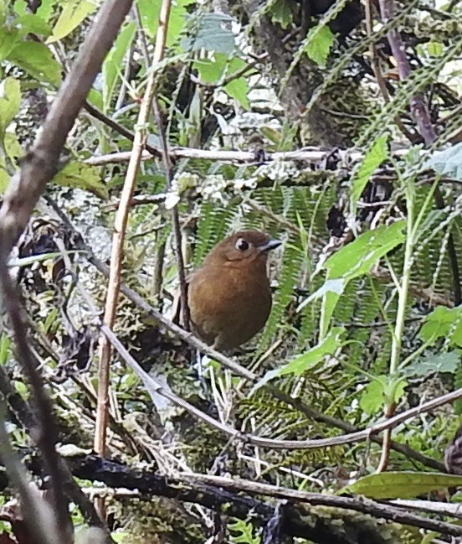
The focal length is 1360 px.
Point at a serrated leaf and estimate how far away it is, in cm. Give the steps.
Position in the image: (306, 358)
Edges: (251, 391), (345, 329)
Span in pixels = sqrt((345 - 251)^2 + (391 - 329)^2) = 113 px
True span: about 6.5 cm
Depth = focal length * true span / span in pixels = 1360 * 6.5 / 113 = 78.2 cm
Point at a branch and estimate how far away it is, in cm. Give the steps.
Position in the image: (243, 371)
Edges: (45, 197), (444, 468)
Span in pixels = sqrt((444 - 45)^2 + (468 - 197)^2) = 482 px
True span: about 32.3 cm
Depth = focal length * true span / span in pixels = 1360 * 32.3 / 482 = 91.1 cm
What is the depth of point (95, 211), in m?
1.082
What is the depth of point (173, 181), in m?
1.023
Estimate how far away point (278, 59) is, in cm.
122.5
